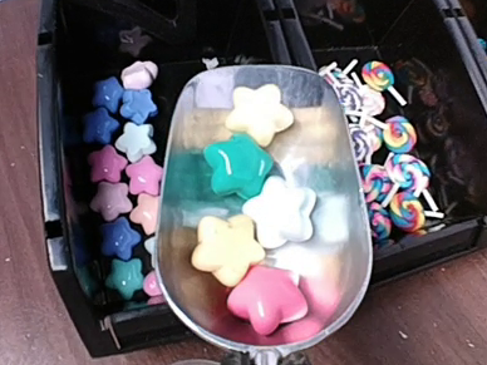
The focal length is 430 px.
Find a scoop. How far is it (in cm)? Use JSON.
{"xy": [313, 156], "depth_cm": 13.8}
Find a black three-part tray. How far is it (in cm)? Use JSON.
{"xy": [422, 24], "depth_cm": 26.5}
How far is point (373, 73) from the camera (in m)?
0.298
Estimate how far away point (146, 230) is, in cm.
22.0
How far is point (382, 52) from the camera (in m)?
0.311
